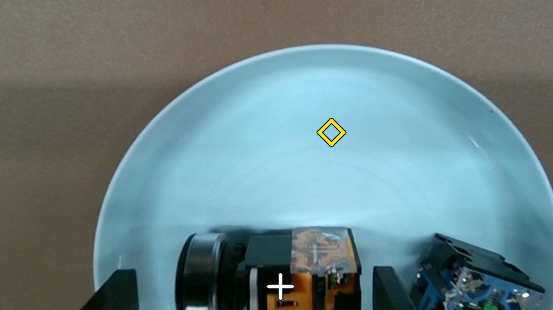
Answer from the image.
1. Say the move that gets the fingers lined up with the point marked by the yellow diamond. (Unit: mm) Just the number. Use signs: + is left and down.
-30, -59
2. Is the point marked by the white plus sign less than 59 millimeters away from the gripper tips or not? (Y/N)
Y
